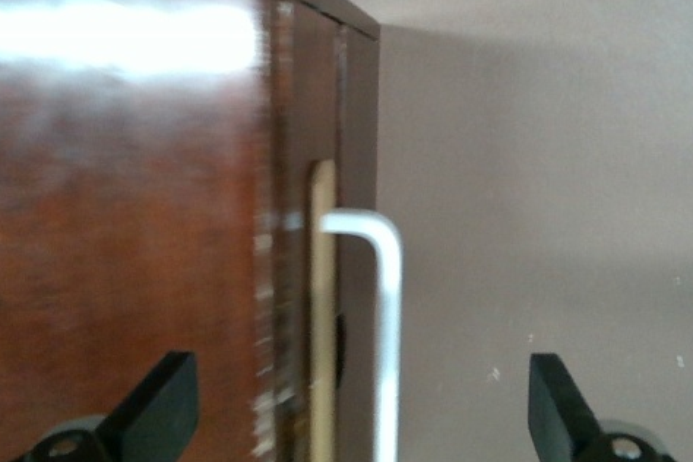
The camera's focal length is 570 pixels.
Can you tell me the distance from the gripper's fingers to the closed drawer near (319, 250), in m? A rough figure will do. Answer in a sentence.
Measured from the fingertips, the closed drawer near (319, 250) is 0.06 m away.
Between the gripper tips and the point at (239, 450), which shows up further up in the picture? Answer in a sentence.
In the picture, the gripper tips appear further up.
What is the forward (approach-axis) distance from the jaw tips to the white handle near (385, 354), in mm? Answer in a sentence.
Looking down the gripper's axis, the fingertips are behind the white handle near (385, 354) by 75 mm.
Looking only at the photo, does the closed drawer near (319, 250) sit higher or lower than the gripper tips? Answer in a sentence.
In the photo, the closed drawer near (319, 250) appears higher than the gripper tips.
